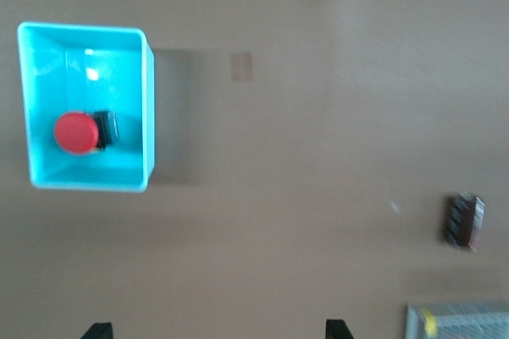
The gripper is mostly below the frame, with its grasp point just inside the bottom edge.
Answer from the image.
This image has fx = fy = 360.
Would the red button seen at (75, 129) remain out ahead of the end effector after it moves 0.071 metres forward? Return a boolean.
True
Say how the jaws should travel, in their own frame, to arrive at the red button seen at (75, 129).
Left by 0.141 metres, up by 0.105 metres, forward by 0.166 metres
